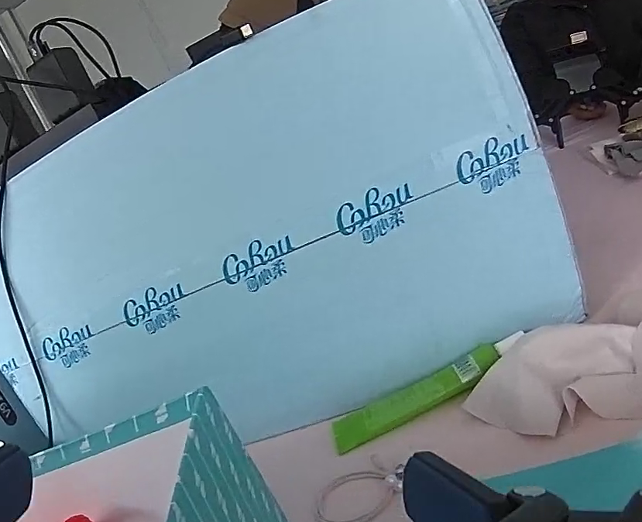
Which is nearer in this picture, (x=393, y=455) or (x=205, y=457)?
(x=205, y=457)

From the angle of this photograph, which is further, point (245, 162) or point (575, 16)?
point (575, 16)

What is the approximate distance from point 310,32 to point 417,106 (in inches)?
3.13

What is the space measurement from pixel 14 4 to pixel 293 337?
4.380 metres

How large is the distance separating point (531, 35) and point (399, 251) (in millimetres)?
743

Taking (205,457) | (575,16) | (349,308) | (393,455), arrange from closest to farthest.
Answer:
(205,457)
(393,455)
(349,308)
(575,16)

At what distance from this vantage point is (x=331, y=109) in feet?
1.163

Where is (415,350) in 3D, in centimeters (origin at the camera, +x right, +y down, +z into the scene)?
(6.8, 6.2, 40.3)

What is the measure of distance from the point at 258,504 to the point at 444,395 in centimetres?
15.8

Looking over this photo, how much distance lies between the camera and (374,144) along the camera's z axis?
360 millimetres

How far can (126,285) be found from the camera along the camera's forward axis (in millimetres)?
399

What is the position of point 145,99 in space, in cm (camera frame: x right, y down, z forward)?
(-11.2, -10.9, 35.8)

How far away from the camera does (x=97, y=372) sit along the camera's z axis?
42.5cm

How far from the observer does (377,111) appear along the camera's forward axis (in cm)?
35.3

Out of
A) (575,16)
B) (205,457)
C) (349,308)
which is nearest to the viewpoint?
(205,457)

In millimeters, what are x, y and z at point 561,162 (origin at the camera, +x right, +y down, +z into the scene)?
(335, -139, 741)

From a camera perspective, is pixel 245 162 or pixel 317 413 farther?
pixel 317 413

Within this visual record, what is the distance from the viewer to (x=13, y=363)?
42.9 centimetres

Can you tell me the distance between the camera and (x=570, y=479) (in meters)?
0.236

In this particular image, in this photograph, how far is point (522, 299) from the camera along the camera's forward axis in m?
0.388

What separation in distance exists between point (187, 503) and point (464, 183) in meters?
0.258

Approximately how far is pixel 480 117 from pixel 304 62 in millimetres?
115

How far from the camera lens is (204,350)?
1.347 feet
